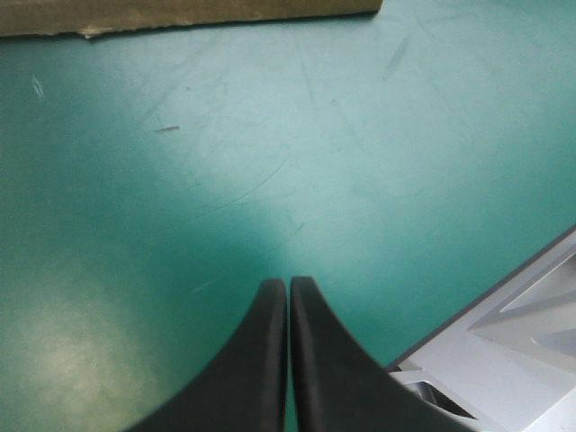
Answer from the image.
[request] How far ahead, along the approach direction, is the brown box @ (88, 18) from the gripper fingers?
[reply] 93 millimeters
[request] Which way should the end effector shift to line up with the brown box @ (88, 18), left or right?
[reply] left
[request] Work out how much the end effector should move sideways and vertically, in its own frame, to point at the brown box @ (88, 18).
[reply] 79 millimeters left, 74 millimeters up
